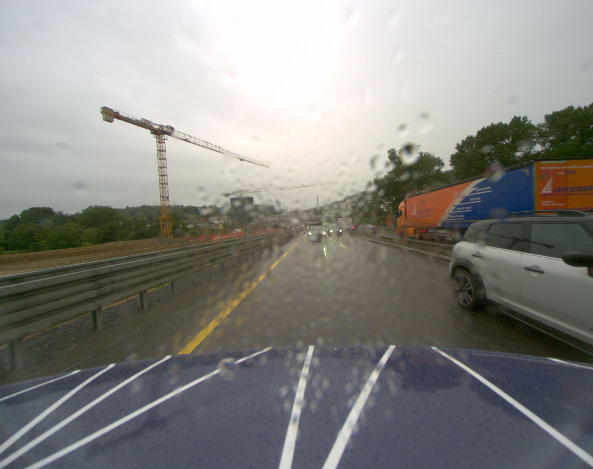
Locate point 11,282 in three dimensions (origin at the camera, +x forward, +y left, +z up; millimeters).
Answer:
(10382, 11269, -1874)

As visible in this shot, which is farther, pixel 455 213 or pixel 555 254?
pixel 455 213

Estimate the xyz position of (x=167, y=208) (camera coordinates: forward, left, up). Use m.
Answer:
(74.00, 38.26, 7.87)

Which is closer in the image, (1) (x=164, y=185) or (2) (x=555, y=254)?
(2) (x=555, y=254)

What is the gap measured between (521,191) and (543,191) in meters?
0.99

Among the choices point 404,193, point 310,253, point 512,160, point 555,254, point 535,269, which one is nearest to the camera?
point 535,269

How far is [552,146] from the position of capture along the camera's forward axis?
47927 millimetres

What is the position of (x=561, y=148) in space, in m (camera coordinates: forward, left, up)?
(42.97, -52.37, 16.85)

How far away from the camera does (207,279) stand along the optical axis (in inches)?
328

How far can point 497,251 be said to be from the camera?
3.66m

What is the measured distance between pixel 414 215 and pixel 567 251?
1884 cm

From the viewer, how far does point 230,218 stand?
13050 mm

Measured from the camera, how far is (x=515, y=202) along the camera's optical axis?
10.0 metres

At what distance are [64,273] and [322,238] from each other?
1758cm

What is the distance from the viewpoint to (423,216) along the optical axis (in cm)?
1899

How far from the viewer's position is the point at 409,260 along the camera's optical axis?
9909 mm

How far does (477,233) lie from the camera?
152 inches

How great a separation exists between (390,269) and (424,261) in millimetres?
2251

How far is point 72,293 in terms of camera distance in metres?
3.67

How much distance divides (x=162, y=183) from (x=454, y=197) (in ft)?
259

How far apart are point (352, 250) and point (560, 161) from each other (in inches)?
379

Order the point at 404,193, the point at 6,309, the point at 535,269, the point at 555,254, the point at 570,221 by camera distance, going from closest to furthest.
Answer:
the point at 535,269, the point at 6,309, the point at 555,254, the point at 570,221, the point at 404,193

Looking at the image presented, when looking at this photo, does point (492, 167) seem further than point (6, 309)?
Yes
